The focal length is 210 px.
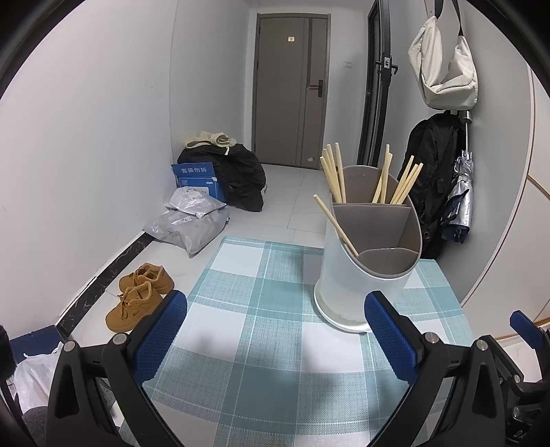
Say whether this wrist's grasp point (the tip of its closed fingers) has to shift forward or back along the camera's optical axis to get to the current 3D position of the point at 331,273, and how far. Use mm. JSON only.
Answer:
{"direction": "forward", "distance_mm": 87}

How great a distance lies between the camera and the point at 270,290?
0.295 meters

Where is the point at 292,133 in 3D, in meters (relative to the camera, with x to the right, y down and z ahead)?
(0.202, -1.179, 2.286)

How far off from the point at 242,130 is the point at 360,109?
1384 millimetres

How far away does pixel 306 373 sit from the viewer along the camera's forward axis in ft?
0.621

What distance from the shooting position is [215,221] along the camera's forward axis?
3.644ft

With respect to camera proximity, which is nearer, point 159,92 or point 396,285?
point 396,285

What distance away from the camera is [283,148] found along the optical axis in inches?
94.77

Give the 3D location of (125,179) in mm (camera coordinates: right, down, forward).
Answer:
(-717, -264, 813)

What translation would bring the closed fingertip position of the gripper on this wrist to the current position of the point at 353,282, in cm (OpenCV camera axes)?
(7.7, 1.2, 6.3)

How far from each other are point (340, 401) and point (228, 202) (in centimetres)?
138.3

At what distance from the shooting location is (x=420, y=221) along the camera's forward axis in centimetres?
44.2

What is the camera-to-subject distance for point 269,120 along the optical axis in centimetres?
224.6

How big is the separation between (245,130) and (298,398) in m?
2.588

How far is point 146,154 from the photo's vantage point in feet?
2.997

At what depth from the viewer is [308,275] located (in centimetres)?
32.5

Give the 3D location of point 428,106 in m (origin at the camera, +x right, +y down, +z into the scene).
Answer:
(0.378, -0.313, 0.344)

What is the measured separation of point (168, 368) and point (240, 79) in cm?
248.9

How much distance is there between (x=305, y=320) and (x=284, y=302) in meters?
0.041

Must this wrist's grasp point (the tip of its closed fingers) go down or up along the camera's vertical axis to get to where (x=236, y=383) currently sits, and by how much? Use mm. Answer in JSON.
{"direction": "down", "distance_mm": 117}

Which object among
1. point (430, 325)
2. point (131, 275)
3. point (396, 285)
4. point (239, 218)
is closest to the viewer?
point (396, 285)

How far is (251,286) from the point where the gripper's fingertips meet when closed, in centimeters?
17.4

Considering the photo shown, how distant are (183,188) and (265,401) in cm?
122.3

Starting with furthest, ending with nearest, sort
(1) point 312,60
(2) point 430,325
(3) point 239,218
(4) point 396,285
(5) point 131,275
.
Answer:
1. (1) point 312,60
2. (3) point 239,218
3. (5) point 131,275
4. (2) point 430,325
5. (4) point 396,285

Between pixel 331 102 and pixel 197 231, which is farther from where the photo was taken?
pixel 331 102

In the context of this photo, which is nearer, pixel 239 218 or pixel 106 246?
pixel 106 246

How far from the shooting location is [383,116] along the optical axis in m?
0.760
